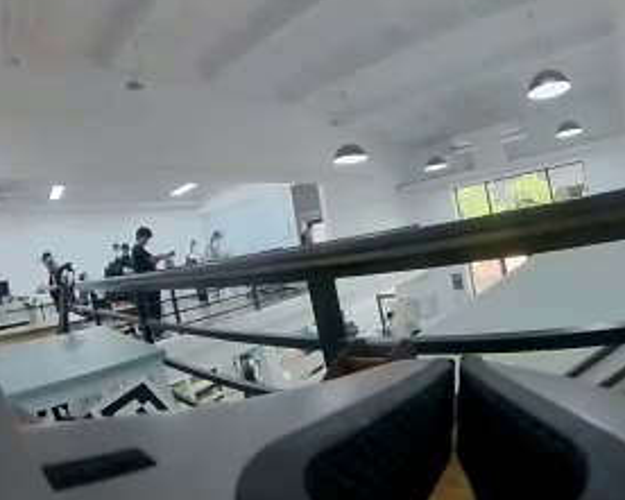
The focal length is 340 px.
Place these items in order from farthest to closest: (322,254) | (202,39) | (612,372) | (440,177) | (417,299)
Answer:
(417,299), (440,177), (202,39), (612,372), (322,254)

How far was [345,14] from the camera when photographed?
3676mm

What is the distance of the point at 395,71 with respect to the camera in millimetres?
4862

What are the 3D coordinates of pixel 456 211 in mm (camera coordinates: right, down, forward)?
(2602, -683, 5927)

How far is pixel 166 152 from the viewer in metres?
5.070

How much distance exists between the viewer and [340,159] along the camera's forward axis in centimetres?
520.2

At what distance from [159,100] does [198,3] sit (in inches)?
73.85

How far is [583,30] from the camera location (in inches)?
126.17

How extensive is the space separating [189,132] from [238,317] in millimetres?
2811

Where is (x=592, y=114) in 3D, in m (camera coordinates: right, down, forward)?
(4.630, -2.321, 4.164)

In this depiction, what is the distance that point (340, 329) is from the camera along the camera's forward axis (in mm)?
861

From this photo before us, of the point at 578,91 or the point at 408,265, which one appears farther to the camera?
the point at 578,91

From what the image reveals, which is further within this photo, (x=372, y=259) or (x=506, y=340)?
(x=372, y=259)

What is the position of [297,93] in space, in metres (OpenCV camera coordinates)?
(-0.375, -2.592, 5.661)

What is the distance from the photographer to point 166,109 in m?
5.056

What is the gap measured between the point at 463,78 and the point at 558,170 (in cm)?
240.9

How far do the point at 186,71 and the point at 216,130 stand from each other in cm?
97.9

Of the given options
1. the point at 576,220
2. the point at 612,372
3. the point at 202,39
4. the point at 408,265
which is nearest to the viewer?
the point at 576,220

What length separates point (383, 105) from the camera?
224.72 inches

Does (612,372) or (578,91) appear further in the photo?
(578,91)

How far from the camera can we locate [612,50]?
330.3 cm

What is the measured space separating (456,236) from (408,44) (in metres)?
4.619

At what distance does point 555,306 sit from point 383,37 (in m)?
4.173
